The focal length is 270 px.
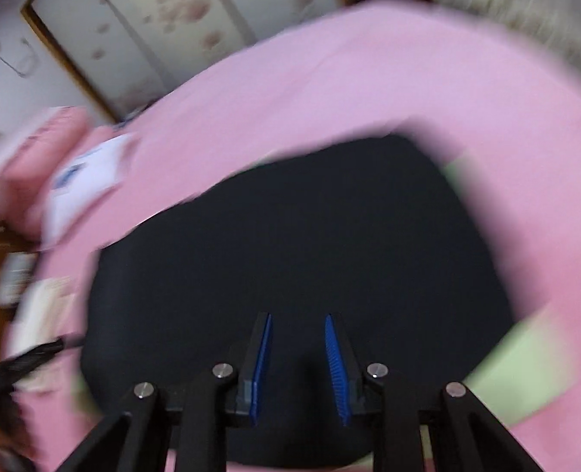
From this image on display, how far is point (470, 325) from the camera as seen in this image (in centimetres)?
13.3

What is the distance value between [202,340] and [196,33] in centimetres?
194.3

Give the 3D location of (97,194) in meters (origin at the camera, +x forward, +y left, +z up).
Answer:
(0.599, 0.551, 0.125)

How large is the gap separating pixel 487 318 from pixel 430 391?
0.10 meters

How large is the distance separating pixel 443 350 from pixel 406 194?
132 mm

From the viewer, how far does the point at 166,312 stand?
0.748ft

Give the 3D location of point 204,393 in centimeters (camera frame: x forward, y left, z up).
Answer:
(6.6, 2.6, -4.7)

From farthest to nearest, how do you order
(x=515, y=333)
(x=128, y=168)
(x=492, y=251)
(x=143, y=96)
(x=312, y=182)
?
1. (x=143, y=96)
2. (x=128, y=168)
3. (x=312, y=182)
4. (x=492, y=251)
5. (x=515, y=333)

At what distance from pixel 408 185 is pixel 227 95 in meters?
0.59

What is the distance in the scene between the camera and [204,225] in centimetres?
27.4

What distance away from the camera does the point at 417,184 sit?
212 millimetres

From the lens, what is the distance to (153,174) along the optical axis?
522 millimetres

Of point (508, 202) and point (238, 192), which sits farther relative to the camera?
point (238, 192)

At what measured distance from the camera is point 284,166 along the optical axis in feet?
0.92

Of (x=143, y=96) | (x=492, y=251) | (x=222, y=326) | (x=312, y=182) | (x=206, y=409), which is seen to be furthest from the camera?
(x=143, y=96)

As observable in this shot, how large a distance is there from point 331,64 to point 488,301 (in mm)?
537

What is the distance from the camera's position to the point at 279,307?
0.19m

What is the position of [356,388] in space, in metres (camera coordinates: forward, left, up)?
(0.071, -0.021, -0.047)

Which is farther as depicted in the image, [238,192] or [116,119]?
[116,119]

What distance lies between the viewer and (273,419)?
0.482ft

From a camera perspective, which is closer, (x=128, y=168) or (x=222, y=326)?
(x=222, y=326)

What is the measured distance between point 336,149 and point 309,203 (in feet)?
0.26

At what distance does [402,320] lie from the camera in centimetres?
15.4
